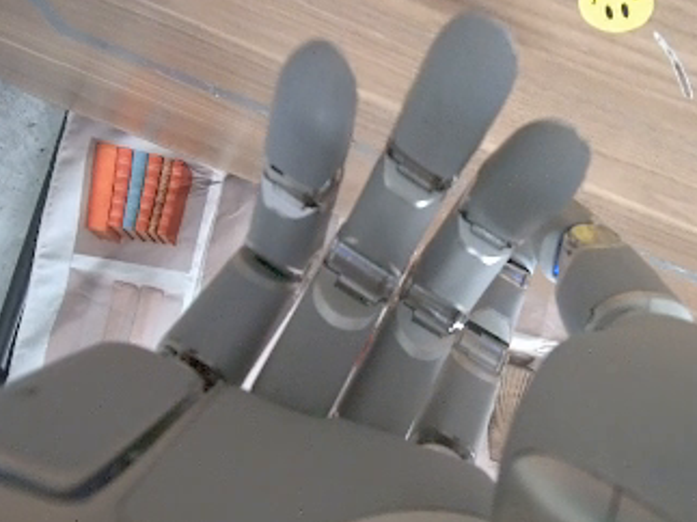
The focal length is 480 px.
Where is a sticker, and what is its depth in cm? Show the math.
Pixel: (616, 3)
Edges: (579, 4), (654, 4)
Size in the image = 654 - 579 = 75 px
True size ~ 2.5 cm
Distance = focal length * true size / size in the image = 480 * 2.5 / 75 = 16.0 cm
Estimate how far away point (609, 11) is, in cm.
17.1
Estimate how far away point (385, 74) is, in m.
0.26
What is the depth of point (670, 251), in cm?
35.8
